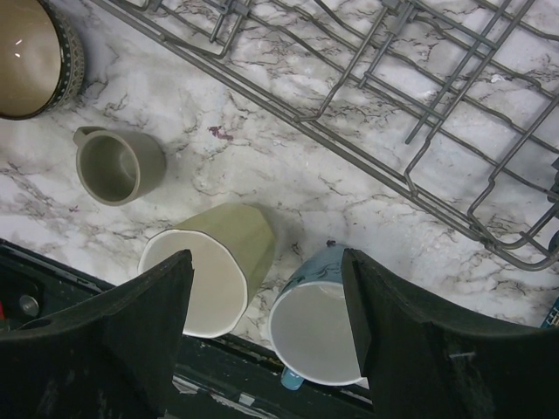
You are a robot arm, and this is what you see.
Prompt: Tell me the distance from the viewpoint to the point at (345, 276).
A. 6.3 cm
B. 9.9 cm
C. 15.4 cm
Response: C.

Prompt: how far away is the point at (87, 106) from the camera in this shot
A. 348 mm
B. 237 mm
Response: A.

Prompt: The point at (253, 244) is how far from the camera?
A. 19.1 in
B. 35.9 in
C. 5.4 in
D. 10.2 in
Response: D.

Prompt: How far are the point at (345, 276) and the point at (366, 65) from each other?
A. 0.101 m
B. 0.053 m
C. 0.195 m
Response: C.

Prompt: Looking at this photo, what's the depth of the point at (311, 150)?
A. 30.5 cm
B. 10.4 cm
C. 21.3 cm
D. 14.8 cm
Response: A.

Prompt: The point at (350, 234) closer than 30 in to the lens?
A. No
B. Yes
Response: B.

